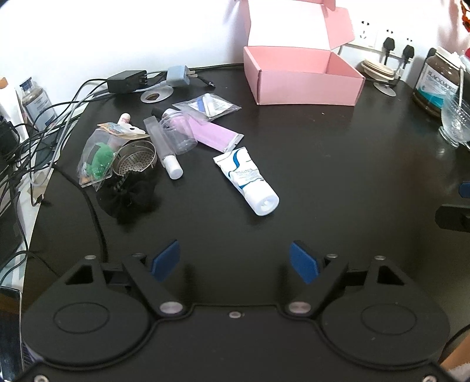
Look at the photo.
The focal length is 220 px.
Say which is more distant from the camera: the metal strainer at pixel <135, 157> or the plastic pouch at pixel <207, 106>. The plastic pouch
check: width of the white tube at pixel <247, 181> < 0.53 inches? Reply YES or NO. NO
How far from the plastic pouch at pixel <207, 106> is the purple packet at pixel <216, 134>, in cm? Approx. 5.6 centimetres
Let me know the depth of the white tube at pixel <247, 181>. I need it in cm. Approx. 20.1 centimetres
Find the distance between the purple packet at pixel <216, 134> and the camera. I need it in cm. Approx. 25.8 centimetres
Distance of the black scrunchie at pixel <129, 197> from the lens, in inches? Approx. 7.6 inches
